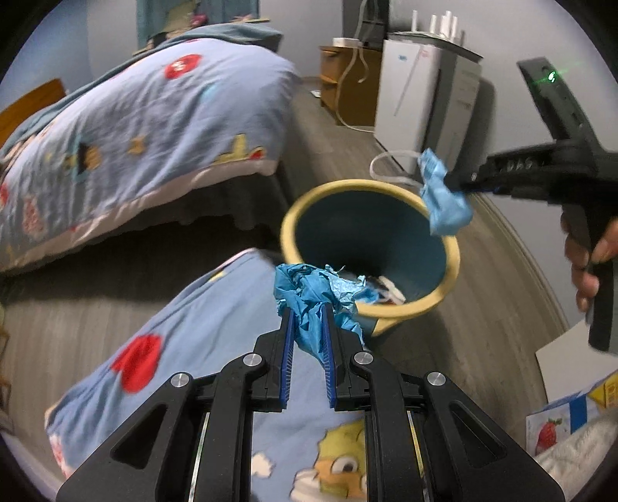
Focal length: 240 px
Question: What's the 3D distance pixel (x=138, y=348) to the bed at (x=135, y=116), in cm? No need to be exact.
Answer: 41cm

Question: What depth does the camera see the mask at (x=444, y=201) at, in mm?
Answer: 192mm

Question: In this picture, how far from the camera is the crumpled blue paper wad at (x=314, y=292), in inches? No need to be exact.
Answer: 5in

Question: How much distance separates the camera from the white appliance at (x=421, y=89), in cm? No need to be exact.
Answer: 59cm

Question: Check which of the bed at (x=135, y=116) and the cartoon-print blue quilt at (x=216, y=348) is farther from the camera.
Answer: the bed

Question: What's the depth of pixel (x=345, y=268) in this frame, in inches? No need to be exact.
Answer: 20in

